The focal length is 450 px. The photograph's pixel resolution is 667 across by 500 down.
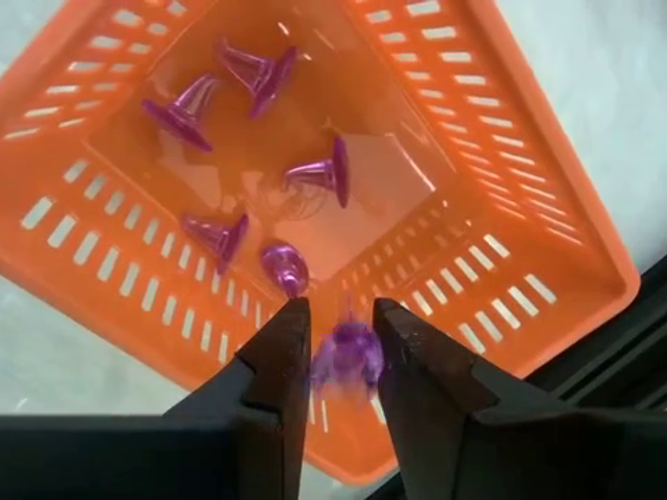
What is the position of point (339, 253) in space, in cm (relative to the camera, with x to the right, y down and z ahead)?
(0.2, 0.1, 17.4)

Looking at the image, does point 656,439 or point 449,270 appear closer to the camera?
point 656,439

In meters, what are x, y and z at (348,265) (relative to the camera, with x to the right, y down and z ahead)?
(0.005, 0.006, 0.177)

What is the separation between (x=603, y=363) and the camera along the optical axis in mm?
225

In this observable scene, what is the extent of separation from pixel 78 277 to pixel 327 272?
0.092 m

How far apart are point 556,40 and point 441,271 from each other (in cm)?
9.0

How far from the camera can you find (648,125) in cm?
18.1

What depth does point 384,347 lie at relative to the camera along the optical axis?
97mm

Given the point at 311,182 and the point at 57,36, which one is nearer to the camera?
the point at 57,36

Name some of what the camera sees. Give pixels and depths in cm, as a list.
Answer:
- orange basket [47, 209]: 11.0 cm

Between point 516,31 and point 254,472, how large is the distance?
16.1 centimetres

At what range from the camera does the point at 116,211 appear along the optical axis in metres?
0.132

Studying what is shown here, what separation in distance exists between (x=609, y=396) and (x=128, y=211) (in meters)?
0.254

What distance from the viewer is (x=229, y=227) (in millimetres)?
158

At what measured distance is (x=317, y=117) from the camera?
0.482ft

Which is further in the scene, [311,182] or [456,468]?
[311,182]

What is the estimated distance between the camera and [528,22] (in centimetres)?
15.2

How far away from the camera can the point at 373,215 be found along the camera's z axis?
169 mm
